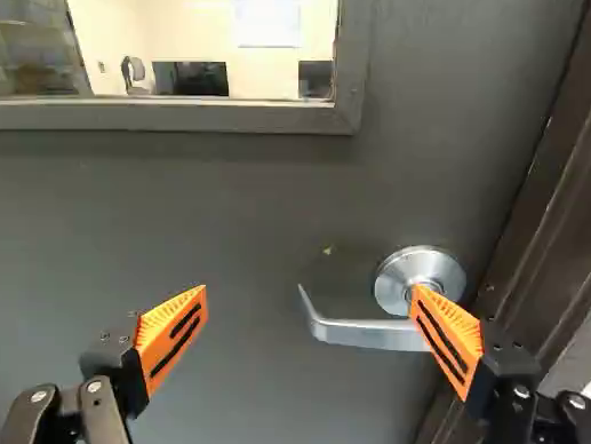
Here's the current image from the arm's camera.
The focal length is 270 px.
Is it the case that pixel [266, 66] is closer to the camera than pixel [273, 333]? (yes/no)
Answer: Yes
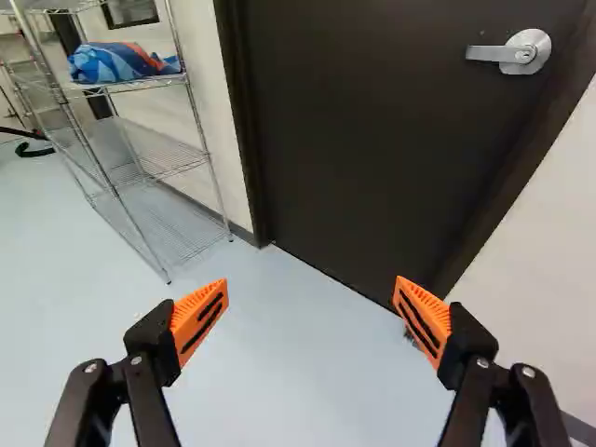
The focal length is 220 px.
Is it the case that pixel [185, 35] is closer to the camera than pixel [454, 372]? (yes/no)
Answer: No
